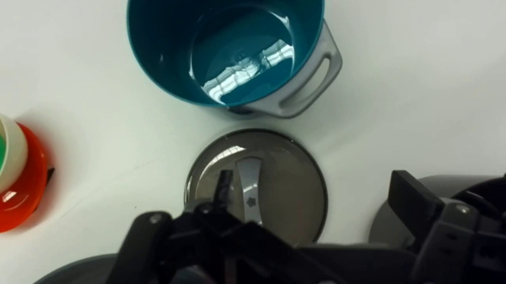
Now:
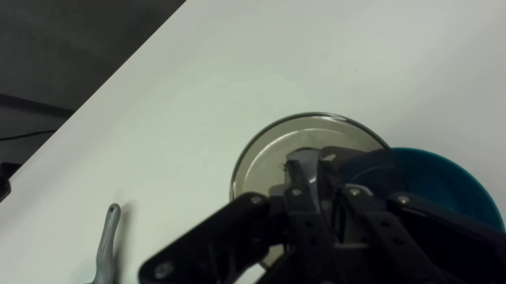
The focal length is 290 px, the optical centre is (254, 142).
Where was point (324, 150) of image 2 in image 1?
moved
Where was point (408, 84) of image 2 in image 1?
out of view
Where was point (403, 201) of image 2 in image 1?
on the gripper
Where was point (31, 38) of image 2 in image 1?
out of view
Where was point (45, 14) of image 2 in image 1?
out of view
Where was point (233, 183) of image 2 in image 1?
moved
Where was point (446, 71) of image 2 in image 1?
out of view
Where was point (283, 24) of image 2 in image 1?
out of view
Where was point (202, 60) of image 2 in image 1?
out of view
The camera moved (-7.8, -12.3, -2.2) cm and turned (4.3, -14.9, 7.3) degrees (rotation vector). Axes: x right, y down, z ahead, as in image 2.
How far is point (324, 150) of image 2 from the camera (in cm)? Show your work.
Match in image 1: it moved, so can't triangulate
Depth by eye: about 18.2 cm
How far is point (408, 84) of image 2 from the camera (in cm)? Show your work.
Match in image 1: out of view, so can't triangulate
Depth by eye: about 27.5 cm
